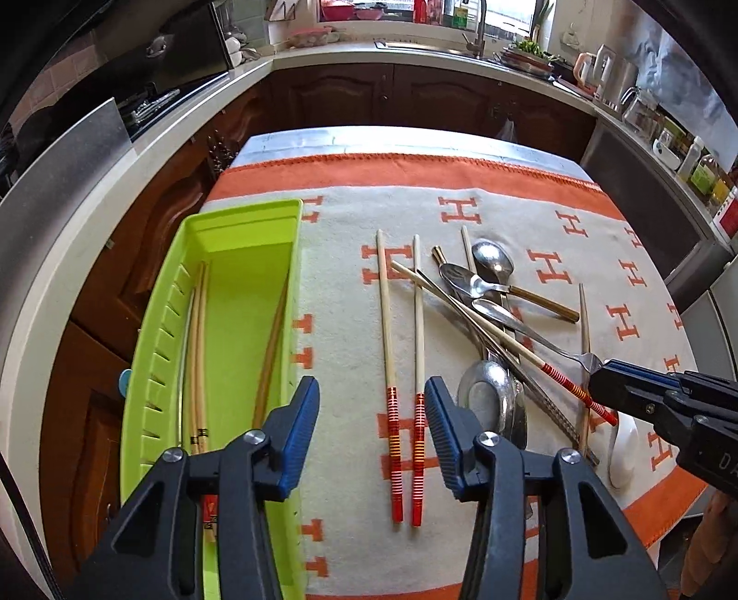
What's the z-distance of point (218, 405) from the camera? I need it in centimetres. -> Roughly 17.6 cm.
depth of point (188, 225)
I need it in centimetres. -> Roughly 21.8 cm.
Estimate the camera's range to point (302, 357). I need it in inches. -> Roughly 7.8 in.
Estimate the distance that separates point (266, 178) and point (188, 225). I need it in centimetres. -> Roughly 13.9 cm.
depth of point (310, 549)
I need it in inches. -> Roughly 5.1 in.
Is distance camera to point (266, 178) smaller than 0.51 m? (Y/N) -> Y.
